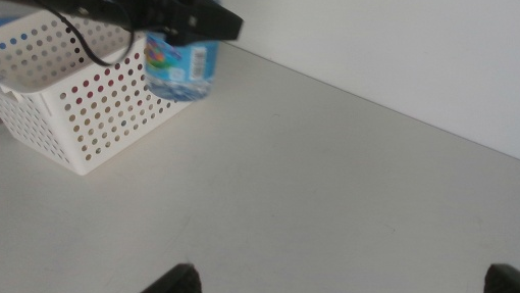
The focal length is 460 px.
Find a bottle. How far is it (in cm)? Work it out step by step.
Pixel: (179, 65)
Edge pixels: (146, 63), (213, 73)
Apparent span = sqrt((213 - 146)^2 + (73 - 63)^2) = 68 px
Actual span: about 6.0 cm
Distance = focal length * actual span / apparent span = 460 * 6.0 / 68 = 40.6 cm
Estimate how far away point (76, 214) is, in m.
0.570
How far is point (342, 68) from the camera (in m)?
0.736
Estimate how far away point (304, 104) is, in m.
0.736
